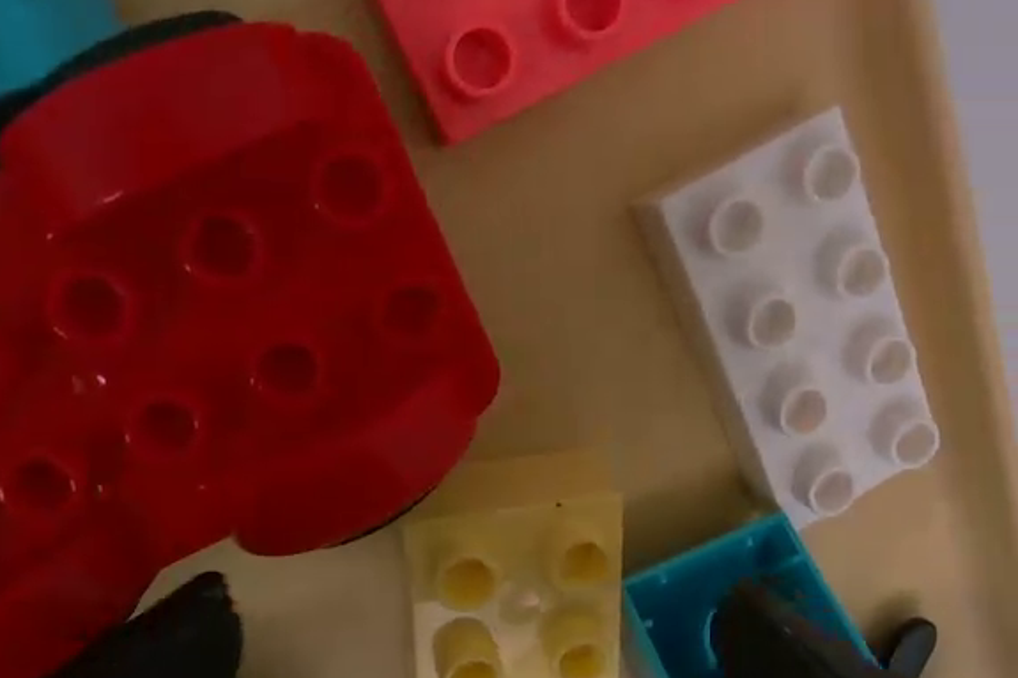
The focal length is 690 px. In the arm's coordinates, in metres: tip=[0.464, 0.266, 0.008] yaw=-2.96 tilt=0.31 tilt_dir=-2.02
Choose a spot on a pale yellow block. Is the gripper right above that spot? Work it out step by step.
Pale yellow block: pixel (516, 574)
Where the gripper would land: (467, 598)
Error right in the image ≈ 0.008 m
Error up in the image ≈ 0.003 m
Image right, in the arm's axes = (cos(yaw), sin(yaw)) = (cos(-2.96), sin(-2.96)) = (-0.984, -0.181)
Image up, in the arm's axes = (-sin(yaw), cos(yaw)) = (0.181, -0.984)
Move = error right × image right + error up × image up = 0.008 × (-0.984, -0.181) + 0.003 × (0.181, -0.984) = (-0.007, -0.004) m
Target = tip + move = (0.464, 0.266) + (-0.007, -0.004) = (0.457, 0.262) m
Length of the move = √((-0.007)² + (-0.004)²) = 0.008 m
Lined up (within 0.02 m)? 0.008 < 0.02, so yes
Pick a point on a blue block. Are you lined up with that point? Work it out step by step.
Blue block: pixel (673, 597)
Where the gripper would land: (467, 598)
Error right in the image ≈ 0.038 m
Error up in the image ≈ -0.010 m
Image right, in the arm's axes = (cos(yaw), sin(yaw)) = (cos(-2.96), sin(-2.96)) = (-0.984, -0.181)
Image up, in the arm's axes = (-sin(yaw), cos(yaw)) = (0.181, -0.984)
Move = error right × image right + error up × image up = 0.038 × (-0.984, -0.181) + (-0.010) × (0.181, -0.984) = (-0.039, 0.003) m
Target = tip + move = (0.464, 0.266) + (-0.039, 0.003) = (0.425, 0.269) m
Length of the move = √((-0.039)² + 0.003²) = 0.039 m
Lined up (within 0.02 m)? 0.039 ≥ 0.02, so no
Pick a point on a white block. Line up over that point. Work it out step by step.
White block: pixel (767, 250)
Where the gripper would land: (467, 598)
Error right in the image ≈ 0.052 m
Error up in the image ≈ 0.048 m
Image right, in the arm's axes = (cos(yaw), sin(yaw)) = (cos(-2.96), sin(-2.96)) = (-0.984, -0.181)
Image up, in the arm's axes = (-sin(yaw), cos(yaw)) = (0.181, -0.984)
Move = error right × image right + error up × image up = 0.052 × (-0.984, -0.181) + 0.048 × (0.181, -0.984) = (-0.042, -0.057) m
Target = tip + move = (0.464, 0.266) + (-0.042, -0.057) = (0.422, 0.209) m
Length of the move = √((-0.042)² + (-0.057)²) = 0.071 m
Lined up to begin with (within 0.02 m)? 0.071 ≥ 0.02, so no
